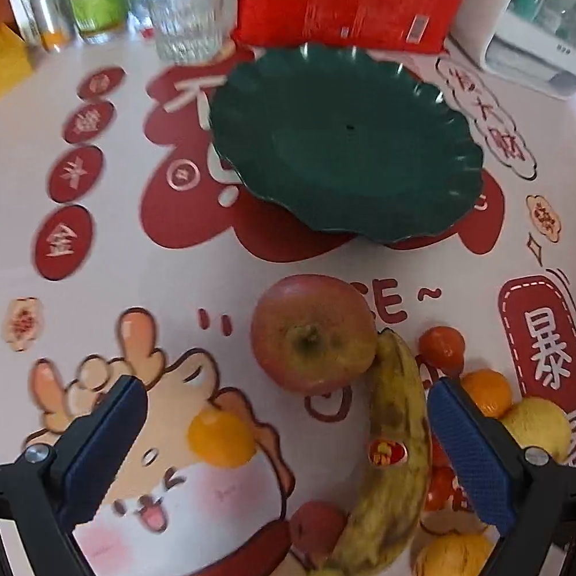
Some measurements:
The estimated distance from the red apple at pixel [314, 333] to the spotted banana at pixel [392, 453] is 75 mm.
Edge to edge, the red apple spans 62 mm.
